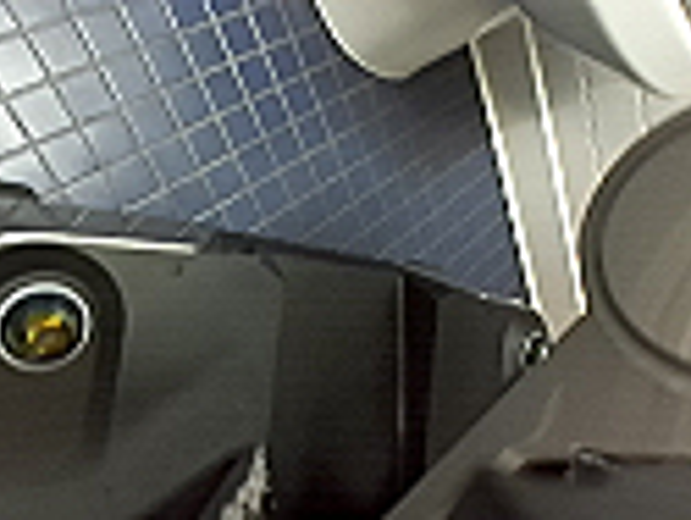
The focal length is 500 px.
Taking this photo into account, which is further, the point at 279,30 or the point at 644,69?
the point at 279,30

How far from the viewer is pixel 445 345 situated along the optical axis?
0.517 m

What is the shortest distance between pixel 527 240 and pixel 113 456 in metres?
0.814

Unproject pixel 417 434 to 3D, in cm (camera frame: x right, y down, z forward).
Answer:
(7.5, 18.2, 51.5)

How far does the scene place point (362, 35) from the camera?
66.5 centimetres

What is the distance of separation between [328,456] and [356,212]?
36.9cm

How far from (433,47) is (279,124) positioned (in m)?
0.223

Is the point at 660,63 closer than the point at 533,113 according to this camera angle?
Yes

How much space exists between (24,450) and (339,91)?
571 mm

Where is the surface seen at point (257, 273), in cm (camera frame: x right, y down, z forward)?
(-6.9, 1.1, 38.4)

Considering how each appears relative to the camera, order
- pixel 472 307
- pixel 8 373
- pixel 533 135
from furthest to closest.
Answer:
pixel 533 135, pixel 472 307, pixel 8 373

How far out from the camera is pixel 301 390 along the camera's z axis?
1.464 ft

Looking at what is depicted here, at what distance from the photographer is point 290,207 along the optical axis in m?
0.663

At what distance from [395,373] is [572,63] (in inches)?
22.61

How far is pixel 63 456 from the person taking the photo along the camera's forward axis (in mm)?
293

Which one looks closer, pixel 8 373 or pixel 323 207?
pixel 8 373

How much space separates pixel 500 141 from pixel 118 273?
0.750 metres

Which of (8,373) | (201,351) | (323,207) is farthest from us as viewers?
(323,207)

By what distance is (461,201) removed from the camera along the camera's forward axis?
867mm

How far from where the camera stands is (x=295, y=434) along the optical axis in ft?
1.437

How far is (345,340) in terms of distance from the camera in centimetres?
48.5

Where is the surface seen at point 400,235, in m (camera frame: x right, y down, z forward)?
(0.086, -0.039, 0.783)

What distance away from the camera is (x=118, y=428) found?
0.314m
